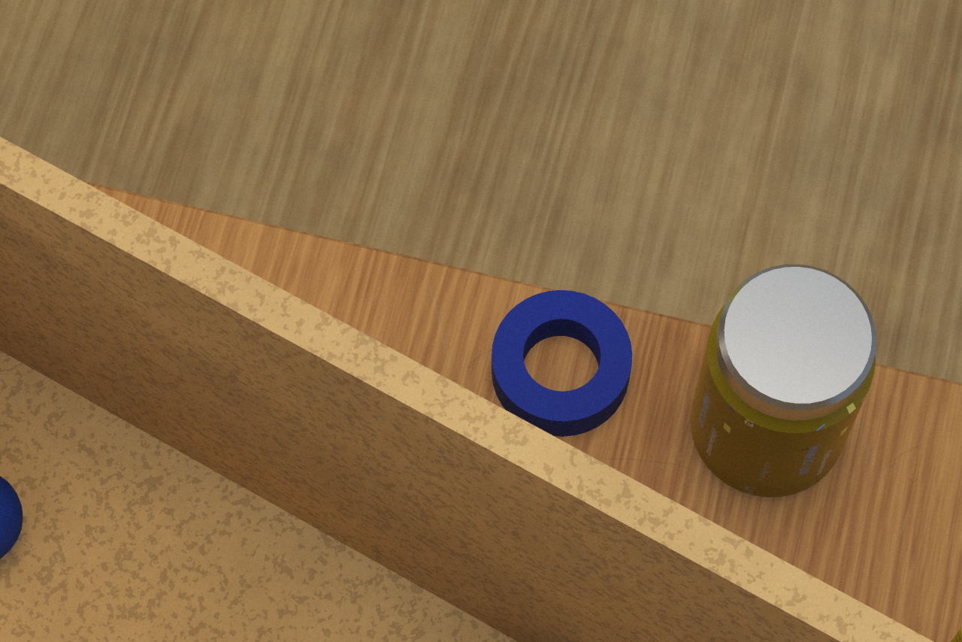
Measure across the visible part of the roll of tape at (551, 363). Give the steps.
True size: about 5.7 cm
Edges: (491, 363), (631, 363)
Size in pixels = 631 - 491 = 140 px
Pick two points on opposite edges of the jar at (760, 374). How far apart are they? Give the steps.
True size: about 6.2 cm
Edges: (704, 358), (862, 403)
Size in pixels = sqrt((862 - 704)^2 + (403 - 358)^2) = 164 px
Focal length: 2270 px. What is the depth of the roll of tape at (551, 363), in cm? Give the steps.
Depth = focal length * true size / size in pixels = 2270 * 5.7 / 140 = 92.4 cm
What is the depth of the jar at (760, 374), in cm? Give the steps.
Depth = focal length * true size / size in pixels = 2270 * 6.2 / 164 = 85.8 cm
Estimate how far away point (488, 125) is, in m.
1.793
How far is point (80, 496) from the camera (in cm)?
93.0
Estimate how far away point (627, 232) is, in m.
1.757
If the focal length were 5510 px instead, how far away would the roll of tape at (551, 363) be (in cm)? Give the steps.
Depth = focal length * true size / size in pixels = 5510 * 5.7 / 140 = 224.3 cm
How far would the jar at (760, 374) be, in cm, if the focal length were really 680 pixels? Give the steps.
Depth = focal length * true size / size in pixels = 680 * 6.2 / 164 = 25.7 cm
